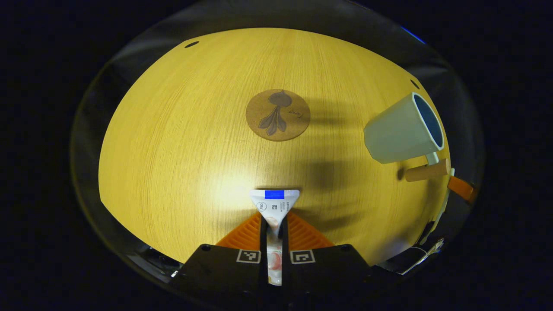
The camera is separated from pixel 260,238 by 0.089 meters.
The depth of pixel 168,138 is 0.138 meters.
Measured from the camera, pixel 237,111 is 0.147 meters away.
Judging by eye, pixel 353,106 is 0.158 meters from the camera.
The direct distance between pixel 353,106 and pixel 168,138 works out to 0.253 meters.
In this image, the depth of pixel 232,69 is roughly 0.160 meters.
